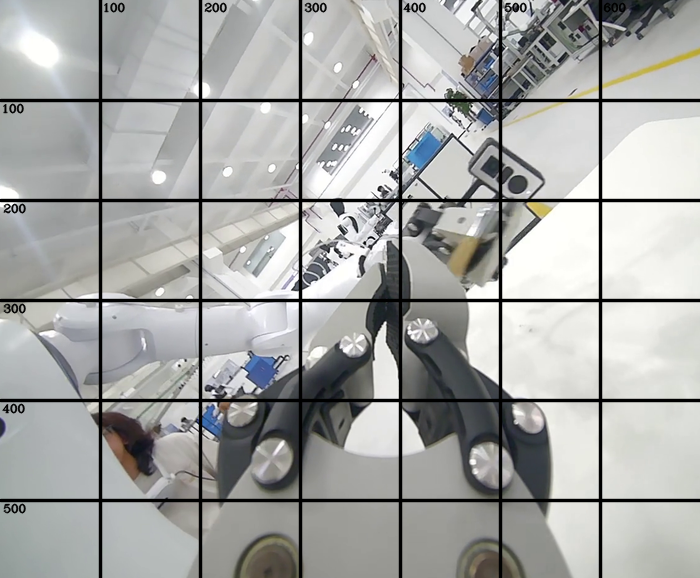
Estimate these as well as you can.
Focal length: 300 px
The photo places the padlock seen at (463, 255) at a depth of 0.17 metres.
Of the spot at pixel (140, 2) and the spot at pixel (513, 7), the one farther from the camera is the spot at pixel (513, 7).
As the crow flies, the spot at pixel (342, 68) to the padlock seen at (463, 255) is 6.61 metres.
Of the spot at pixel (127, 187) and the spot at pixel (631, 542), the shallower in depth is the spot at pixel (631, 542).
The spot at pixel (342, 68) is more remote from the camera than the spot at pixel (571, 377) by 4.96 metres.
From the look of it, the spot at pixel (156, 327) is 0.53 metres from the camera.
